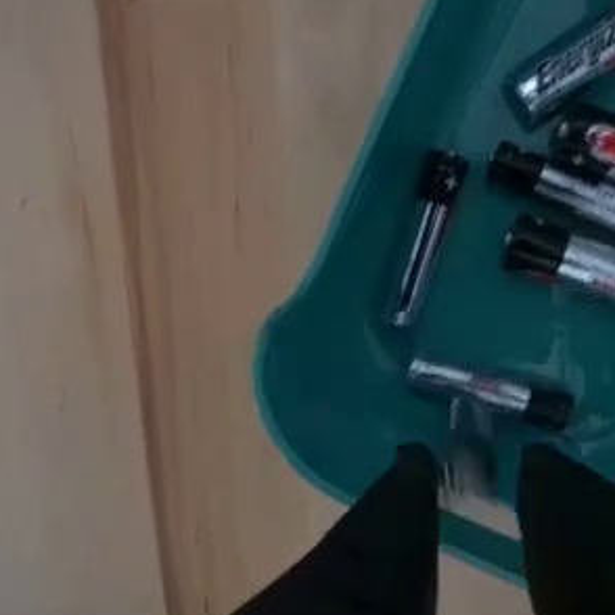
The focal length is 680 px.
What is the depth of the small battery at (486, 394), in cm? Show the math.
Physical span ~ 4.3 cm
Edge pixels: (408, 377), (572, 413)
Span in the image = sqrt((572 - 408)**2 + (413 - 377)**2) = 168 px
Distance from the camera = focal length * physical span / span in the image = 680 * 4.3 / 168 = 17.4 cm
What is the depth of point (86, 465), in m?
0.197
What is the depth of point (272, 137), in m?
0.174
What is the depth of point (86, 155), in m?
0.178
